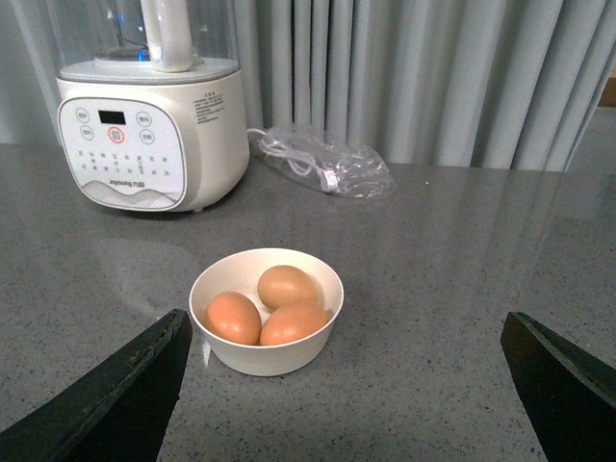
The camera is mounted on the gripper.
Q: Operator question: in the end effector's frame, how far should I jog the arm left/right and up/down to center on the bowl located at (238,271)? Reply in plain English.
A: Go 7.2 cm left and 13.1 cm down.
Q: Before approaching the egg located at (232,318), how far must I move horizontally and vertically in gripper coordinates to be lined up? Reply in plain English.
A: The gripper should go 6.5 cm left and 12.5 cm down.
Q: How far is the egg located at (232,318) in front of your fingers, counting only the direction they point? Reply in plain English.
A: 13.9 cm from the fingertips.
